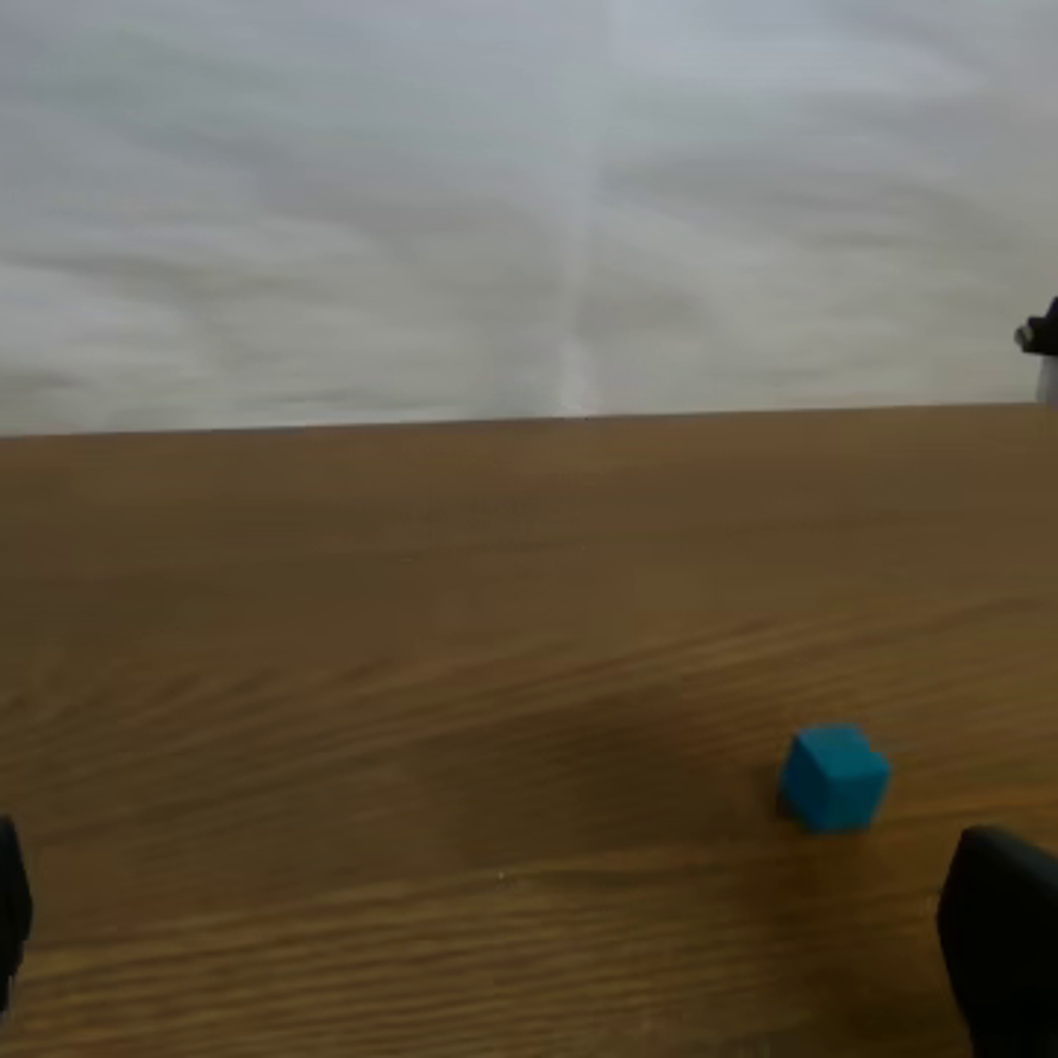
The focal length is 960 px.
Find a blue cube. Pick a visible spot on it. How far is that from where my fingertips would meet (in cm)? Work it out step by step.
Where the fingertips would meet: at (475, 883), depth ≈ 9.6 cm
Blue cube: at (836, 777), depth ≈ 33.7 cm
Ahead = object depth - fingertip depth = 33.7 - 9.6 = 24.1 cm
Right of the fingertips ≈ 12.9 cm
Down from the fingertips ≈ 5.2 cm
Straight-line distance = √(ahead² + right² + down²) = √(24.1² + 12.9² + 5.2²) = 27.8 cm
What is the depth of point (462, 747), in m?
0.37
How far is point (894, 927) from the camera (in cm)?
31.1
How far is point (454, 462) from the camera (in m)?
0.60
